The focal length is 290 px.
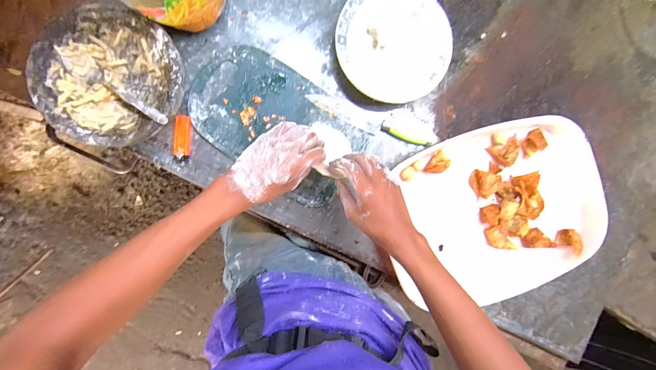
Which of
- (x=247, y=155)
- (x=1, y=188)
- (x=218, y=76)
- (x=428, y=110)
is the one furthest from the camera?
(x=1, y=188)

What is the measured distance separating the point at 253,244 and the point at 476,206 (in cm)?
43.0

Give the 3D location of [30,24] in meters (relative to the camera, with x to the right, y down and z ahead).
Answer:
(-0.469, -0.253, 0.460)

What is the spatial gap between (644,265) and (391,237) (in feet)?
2.397

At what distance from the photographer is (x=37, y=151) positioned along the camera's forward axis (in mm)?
1135

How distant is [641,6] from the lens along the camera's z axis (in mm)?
566

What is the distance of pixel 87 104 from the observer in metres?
0.438

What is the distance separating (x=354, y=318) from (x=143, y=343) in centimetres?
134.0

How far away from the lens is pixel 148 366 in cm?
127.2

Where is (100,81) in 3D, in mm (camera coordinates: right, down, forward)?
(-342, -155, 439)

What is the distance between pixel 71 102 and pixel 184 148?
16.0cm

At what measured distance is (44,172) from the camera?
1147 millimetres

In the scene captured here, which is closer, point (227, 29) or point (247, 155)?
point (247, 155)

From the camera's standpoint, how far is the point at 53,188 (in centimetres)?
116.0

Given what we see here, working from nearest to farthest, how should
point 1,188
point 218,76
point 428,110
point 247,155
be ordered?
1. point 247,155
2. point 218,76
3. point 428,110
4. point 1,188

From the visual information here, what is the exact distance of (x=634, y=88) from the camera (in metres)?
0.578

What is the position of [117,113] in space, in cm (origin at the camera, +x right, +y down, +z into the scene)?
(-32.1, -10.8, 44.5)

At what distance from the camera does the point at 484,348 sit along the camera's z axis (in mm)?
316

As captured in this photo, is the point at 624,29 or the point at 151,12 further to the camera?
the point at 624,29

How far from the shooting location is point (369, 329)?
13.56 inches

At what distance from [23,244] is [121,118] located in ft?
3.874

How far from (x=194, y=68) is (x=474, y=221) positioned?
574mm
